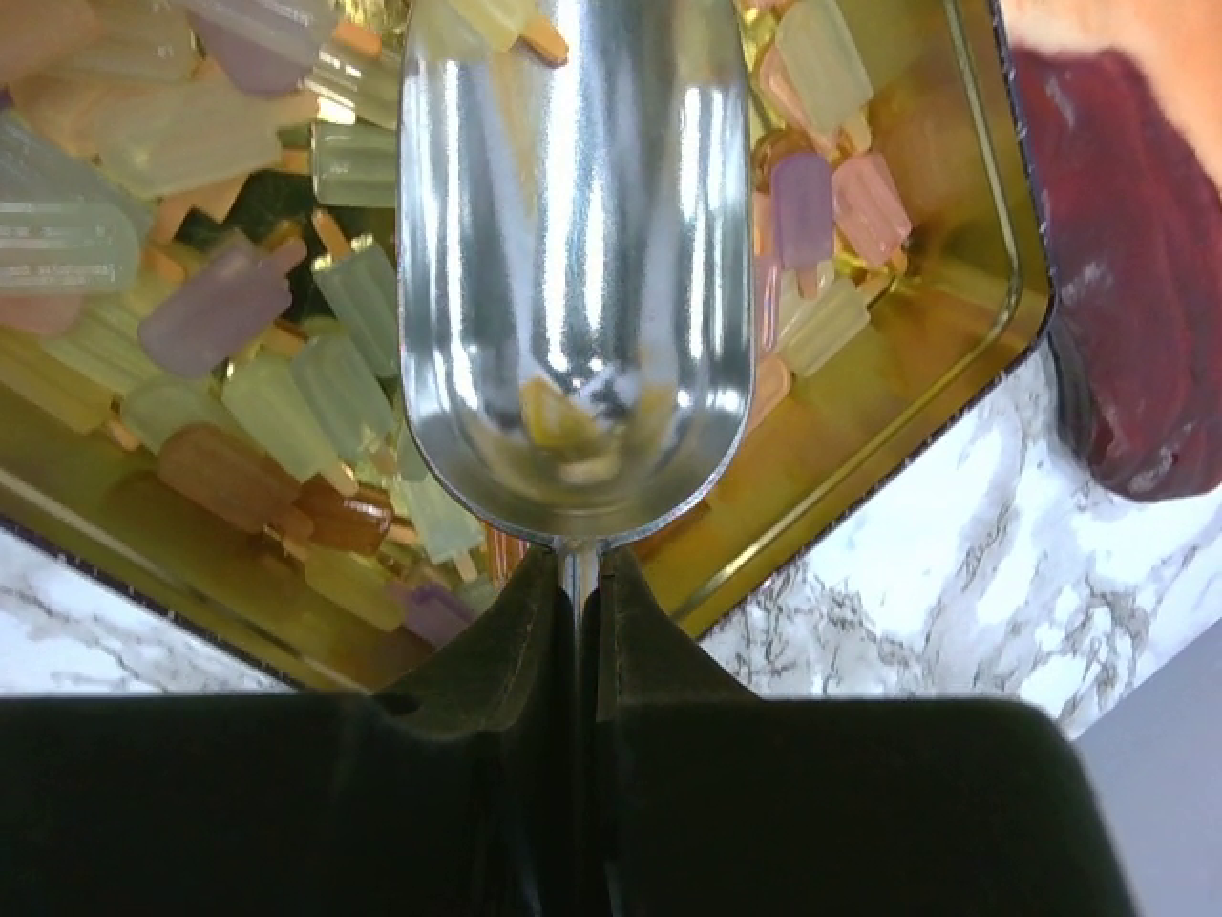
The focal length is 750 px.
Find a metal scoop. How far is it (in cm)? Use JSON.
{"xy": [569, 251], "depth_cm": 12.3}
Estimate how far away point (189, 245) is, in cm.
13.3
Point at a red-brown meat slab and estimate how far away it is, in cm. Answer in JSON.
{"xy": [1127, 287], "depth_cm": 22.0}
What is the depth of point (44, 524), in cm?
11.1
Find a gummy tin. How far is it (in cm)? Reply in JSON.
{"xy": [841, 430], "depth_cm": 19.1}
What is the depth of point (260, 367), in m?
0.148
